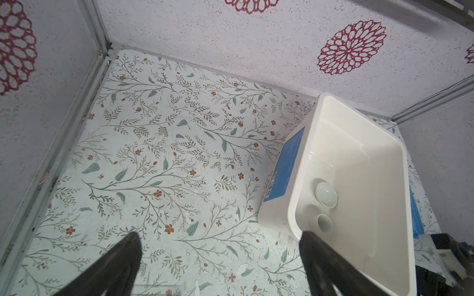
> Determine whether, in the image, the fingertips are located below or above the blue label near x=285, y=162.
below
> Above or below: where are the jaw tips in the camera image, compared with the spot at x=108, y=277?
above
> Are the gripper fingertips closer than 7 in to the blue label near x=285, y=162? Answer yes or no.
no
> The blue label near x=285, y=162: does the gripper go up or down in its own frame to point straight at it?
down
